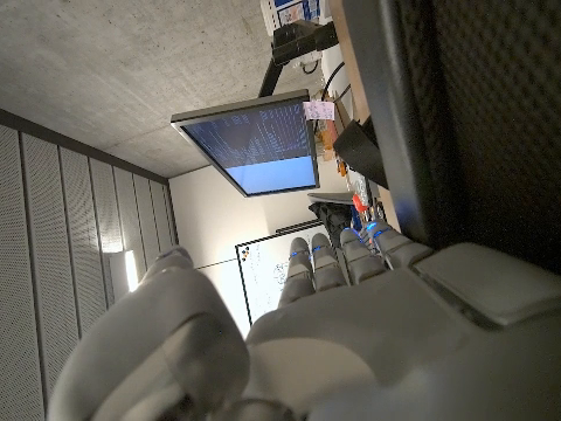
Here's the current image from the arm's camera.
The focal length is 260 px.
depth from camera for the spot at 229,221 approx. 2.42 m
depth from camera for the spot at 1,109 approx. 1.30 m
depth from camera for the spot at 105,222 approx. 1.74 m
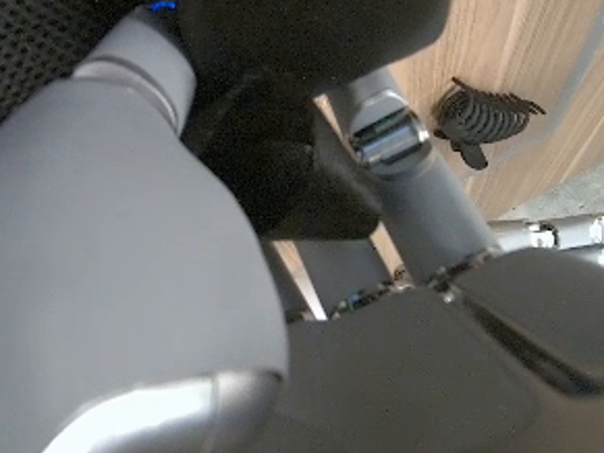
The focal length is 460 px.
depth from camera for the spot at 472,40 approx. 0.36 m
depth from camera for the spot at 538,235 approx. 0.35 m
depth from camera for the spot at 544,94 approx. 0.49 m
